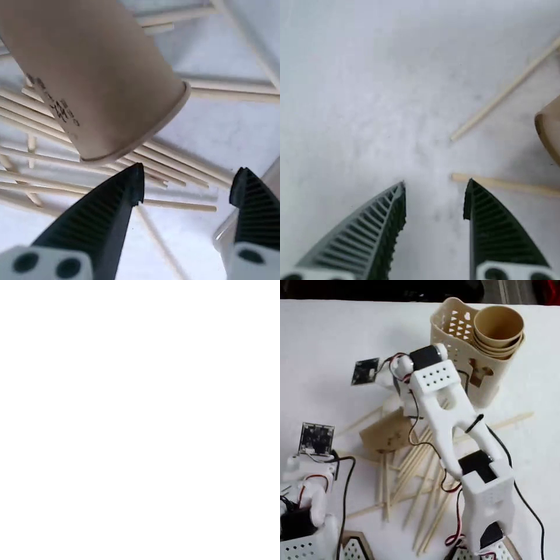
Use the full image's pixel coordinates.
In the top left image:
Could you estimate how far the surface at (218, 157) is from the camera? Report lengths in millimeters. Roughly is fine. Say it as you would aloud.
two hundred seventeen millimetres
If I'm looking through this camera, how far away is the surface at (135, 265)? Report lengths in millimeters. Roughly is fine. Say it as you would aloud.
two hundred sixty-two millimetres
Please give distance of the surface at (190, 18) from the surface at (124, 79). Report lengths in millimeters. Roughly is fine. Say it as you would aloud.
eighty-one millimetres
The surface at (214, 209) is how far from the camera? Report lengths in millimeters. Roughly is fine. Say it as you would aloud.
two hundred thirty-eight millimetres
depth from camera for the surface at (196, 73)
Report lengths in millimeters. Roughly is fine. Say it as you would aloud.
one hundred eighty-nine millimetres
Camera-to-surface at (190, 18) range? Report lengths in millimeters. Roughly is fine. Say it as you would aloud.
one hundred seventy-four millimetres
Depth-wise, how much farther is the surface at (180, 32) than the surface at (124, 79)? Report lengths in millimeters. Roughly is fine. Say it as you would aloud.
fifty-one millimetres
